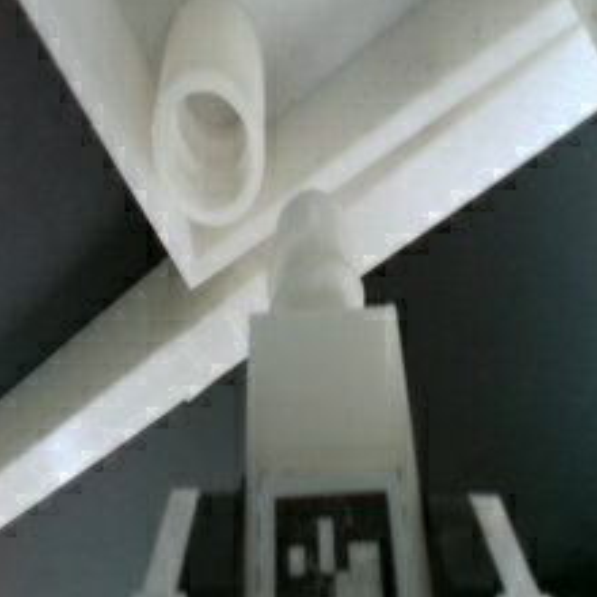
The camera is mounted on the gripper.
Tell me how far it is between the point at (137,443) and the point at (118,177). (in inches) 4.4
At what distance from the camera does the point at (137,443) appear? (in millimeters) 251
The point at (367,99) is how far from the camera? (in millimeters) 140
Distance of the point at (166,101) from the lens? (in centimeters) 12.2
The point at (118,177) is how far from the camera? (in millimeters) 170
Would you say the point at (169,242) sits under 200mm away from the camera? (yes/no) yes
